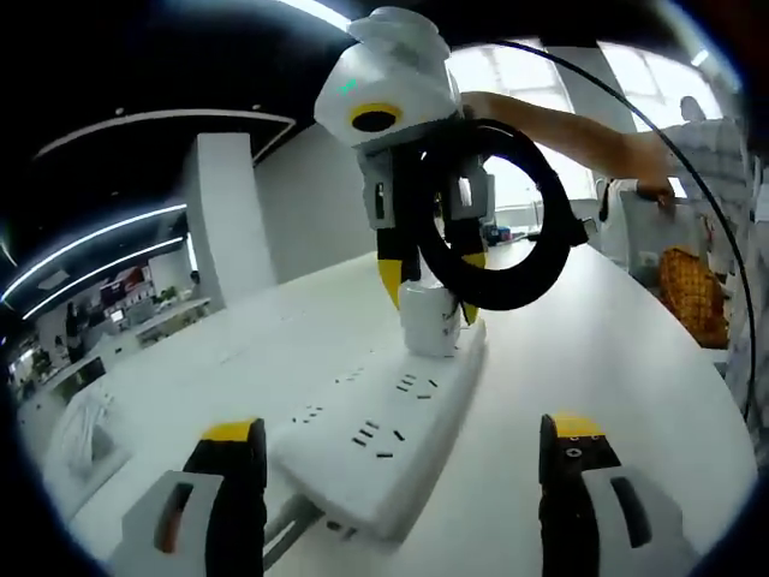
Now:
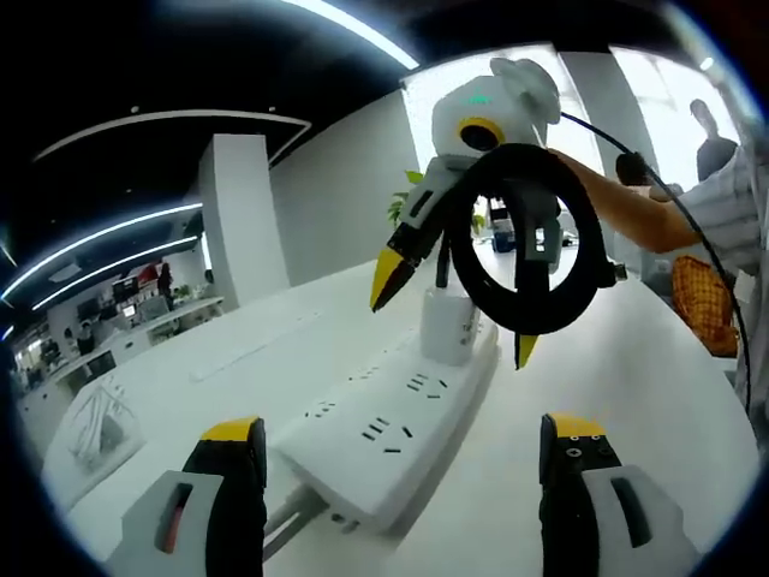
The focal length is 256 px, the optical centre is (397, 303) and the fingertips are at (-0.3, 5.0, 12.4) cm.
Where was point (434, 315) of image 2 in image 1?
[413, 309]
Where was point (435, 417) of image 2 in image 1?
[427, 419]
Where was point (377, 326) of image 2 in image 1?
[362, 324]
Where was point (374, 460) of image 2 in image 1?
[366, 466]
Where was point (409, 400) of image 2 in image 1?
[398, 402]
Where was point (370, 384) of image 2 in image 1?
[357, 386]
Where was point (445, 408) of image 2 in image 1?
[436, 409]
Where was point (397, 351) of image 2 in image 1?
[383, 351]
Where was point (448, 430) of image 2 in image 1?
[441, 432]
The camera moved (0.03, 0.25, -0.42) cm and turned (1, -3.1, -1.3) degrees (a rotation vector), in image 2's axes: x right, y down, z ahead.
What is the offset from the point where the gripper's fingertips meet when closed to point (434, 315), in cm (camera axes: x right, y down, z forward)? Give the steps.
Same point in image 1: (413, 309)
Lens distortion: small
Corrected for the turn = (413, 309) rotated by (-1, 3.1, 1.3) degrees = (427, 314)
Disparity in x = 427 - 434 = -7 px, too small to triangulate
Depth ≈ 16.9 cm
Right of the camera = (x - centre x) * depth / focal length = (434 - 397) * 16.9 / 256 = 2.4 cm
Down from the camera = (y - centre y) * depth / focal length = (315 - 303) * 16.9 / 256 = 0.8 cm
Offset = (right, down, depth) - fingertips = (2.4, 0.8, 16.9) - (-0.3, 5.0, 12.4) = (2.7, -4.2, 4.5) cm
If I closed now, would that point be between the fingertips? no
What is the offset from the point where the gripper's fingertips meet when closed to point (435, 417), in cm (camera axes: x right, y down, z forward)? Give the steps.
Same point in image 1: (427, 419)
Lens distortion: small
Corrected for the turn = (427, 419) rotated by (-1, 3.1, 1.3) degrees = (439, 426)
Disparity in y = 426 - 417 = 9 px, too small to triangulate
Depth ≈ 13.0 cm
Right of the camera ≈ 2.1 cm
Down from the camera ≈ 6.3 cm
Offset = (right, down, depth) - fingertips = (2.1, 6.3, 13.0) - (-0.3, 5.0, 12.4) = (2.4, 1.3, 0.6) cm
If I closed now, would that point be between the fingertips? maybe
